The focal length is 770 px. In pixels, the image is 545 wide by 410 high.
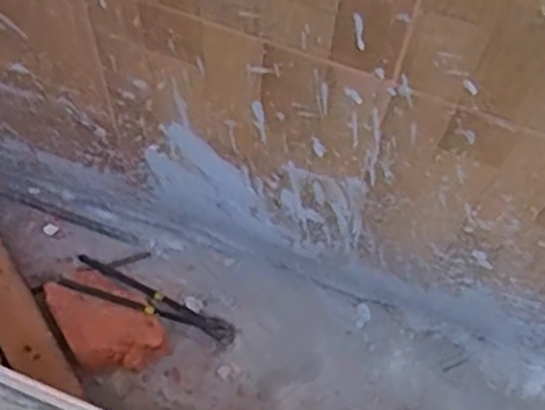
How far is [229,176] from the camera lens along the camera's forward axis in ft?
2.586

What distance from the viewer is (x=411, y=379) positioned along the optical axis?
3.076 ft

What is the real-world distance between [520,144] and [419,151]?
0.282ft

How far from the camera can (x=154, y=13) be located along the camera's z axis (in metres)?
0.597

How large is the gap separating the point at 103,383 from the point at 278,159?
1.281 ft

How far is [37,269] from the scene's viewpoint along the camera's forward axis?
3.293 feet

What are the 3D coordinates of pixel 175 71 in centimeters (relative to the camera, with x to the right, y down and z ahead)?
(-8.2, -11.2, 65.3)

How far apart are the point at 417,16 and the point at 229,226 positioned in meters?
0.462

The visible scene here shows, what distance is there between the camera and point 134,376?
0.930 meters

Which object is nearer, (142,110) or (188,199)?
(142,110)

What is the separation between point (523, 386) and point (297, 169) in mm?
440

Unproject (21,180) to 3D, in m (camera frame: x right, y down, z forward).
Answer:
(-0.328, -0.032, 1.016)

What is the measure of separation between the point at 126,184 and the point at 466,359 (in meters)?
0.471

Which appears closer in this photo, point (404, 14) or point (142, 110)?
point (404, 14)

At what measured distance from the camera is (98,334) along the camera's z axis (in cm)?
90.1

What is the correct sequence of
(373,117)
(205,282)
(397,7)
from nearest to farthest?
1. (397,7)
2. (373,117)
3. (205,282)

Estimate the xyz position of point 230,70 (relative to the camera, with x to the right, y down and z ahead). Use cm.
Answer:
(-3.3, -10.8, 62.3)

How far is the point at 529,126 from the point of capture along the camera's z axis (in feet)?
1.783

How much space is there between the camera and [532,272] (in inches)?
28.25

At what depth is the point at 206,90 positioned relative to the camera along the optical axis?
65.9 centimetres

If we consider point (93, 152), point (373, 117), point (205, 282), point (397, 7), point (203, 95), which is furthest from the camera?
point (205, 282)

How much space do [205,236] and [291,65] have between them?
1.379ft

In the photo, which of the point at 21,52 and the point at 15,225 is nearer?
the point at 21,52
